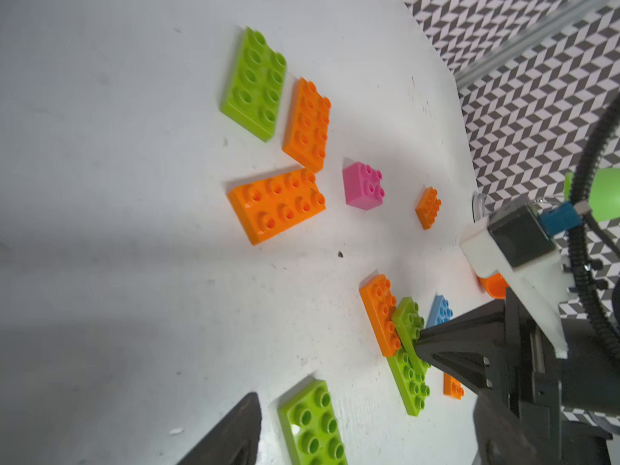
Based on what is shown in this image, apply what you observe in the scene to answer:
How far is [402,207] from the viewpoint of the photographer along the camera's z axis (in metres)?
0.31

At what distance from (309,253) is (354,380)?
0.323 feet

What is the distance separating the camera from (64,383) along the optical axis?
0.11 meters

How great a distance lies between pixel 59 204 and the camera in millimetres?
118

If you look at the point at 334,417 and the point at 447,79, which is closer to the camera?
the point at 334,417

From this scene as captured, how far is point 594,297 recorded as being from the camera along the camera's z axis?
12.9 cm

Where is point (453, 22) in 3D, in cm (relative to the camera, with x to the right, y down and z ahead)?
(30.9, -42.4, 54.3)

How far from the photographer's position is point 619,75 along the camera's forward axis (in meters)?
0.47

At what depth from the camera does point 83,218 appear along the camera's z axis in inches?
4.76

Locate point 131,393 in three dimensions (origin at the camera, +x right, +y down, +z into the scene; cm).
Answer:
(-7.0, 6.1, 11.5)

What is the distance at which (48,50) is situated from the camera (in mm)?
129

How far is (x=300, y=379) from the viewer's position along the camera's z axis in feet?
0.54

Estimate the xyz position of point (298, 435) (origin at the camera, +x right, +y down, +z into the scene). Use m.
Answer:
(-0.006, 0.108, 0.145)

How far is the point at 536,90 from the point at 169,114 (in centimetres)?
80.1

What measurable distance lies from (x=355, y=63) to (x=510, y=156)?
56.2 cm

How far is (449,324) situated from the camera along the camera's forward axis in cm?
20.6

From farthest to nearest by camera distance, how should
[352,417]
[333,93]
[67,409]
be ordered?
[333,93], [352,417], [67,409]

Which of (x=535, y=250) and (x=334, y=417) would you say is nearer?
(x=535, y=250)

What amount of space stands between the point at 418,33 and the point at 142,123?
0.56m

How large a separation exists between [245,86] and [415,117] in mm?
317

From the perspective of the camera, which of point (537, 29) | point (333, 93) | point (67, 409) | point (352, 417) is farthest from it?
point (537, 29)

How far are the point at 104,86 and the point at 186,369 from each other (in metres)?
0.12

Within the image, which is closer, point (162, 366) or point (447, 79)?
point (162, 366)
